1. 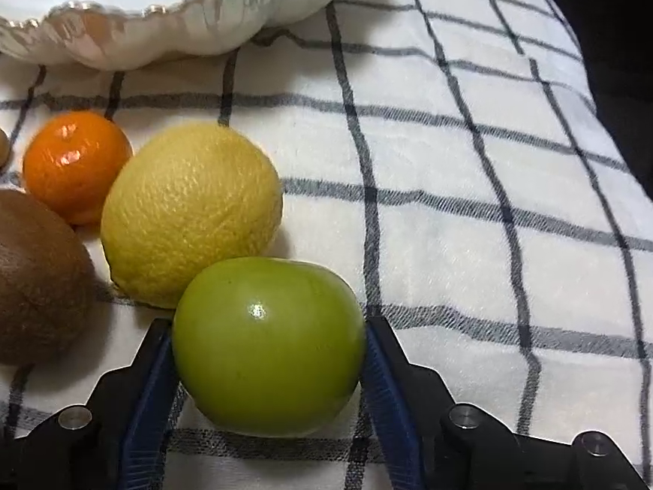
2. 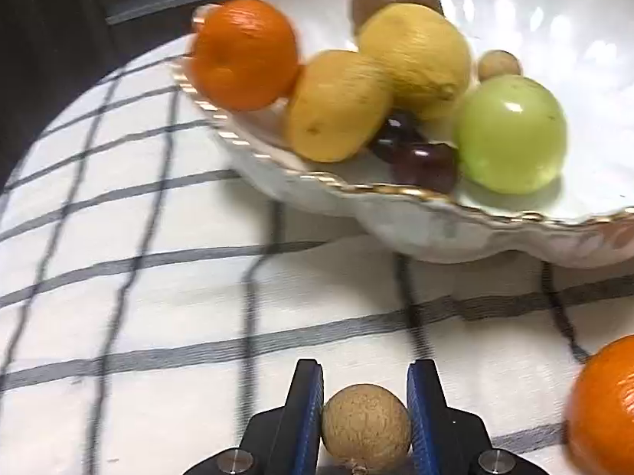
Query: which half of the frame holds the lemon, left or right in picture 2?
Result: right
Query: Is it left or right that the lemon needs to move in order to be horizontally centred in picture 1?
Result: right
